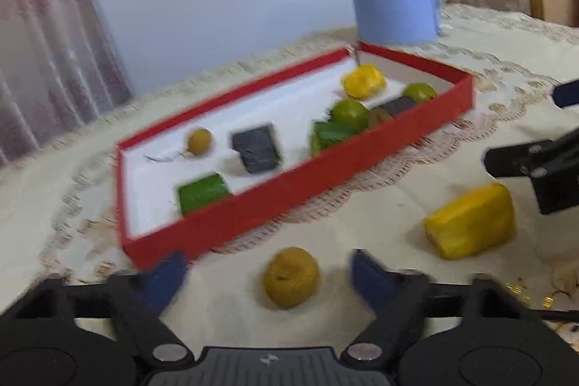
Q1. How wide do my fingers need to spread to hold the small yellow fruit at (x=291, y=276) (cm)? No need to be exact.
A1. 3

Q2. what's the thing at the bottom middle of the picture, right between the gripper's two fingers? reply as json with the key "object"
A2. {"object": "small round yellowish-brown fruit"}

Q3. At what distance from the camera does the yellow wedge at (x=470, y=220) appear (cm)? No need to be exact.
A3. 14

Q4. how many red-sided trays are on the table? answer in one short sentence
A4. there's just one red-sided tray.

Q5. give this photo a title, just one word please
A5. sorting

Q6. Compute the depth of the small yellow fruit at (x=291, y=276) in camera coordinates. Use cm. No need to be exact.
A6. 15

